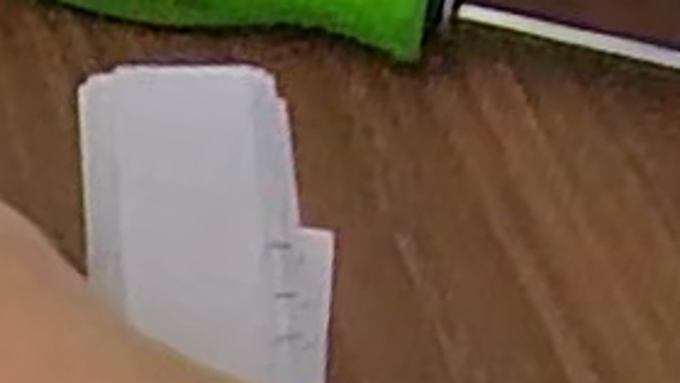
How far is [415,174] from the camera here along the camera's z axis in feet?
0.962

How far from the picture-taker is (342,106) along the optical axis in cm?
30.6

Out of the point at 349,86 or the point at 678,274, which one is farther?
the point at 349,86

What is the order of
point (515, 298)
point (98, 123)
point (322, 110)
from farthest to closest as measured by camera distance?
point (322, 110) → point (515, 298) → point (98, 123)

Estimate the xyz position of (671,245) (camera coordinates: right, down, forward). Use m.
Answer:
(0.058, 0.009, 0.286)

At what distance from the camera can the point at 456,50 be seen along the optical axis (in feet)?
1.021

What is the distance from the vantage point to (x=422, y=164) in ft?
0.970

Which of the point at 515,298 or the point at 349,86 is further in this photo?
the point at 349,86

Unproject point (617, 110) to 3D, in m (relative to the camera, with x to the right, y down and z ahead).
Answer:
(0.052, -0.015, 0.302)

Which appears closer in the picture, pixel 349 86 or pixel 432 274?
pixel 432 274

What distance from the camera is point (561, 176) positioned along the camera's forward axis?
29.2 cm

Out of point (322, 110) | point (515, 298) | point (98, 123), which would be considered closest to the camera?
point (98, 123)

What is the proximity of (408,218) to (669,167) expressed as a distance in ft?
0.163

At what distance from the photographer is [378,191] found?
29.0 centimetres

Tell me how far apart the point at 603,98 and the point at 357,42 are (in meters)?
0.048

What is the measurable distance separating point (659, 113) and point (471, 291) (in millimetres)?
58

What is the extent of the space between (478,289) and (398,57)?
0.058 metres

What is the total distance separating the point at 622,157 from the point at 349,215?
0.051 meters

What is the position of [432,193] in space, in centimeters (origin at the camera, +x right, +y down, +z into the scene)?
(1.7, 0.0, 29.0)

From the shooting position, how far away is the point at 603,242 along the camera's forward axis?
0.927 feet

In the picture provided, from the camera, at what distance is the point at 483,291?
10.80 inches

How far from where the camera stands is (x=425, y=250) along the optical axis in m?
0.282
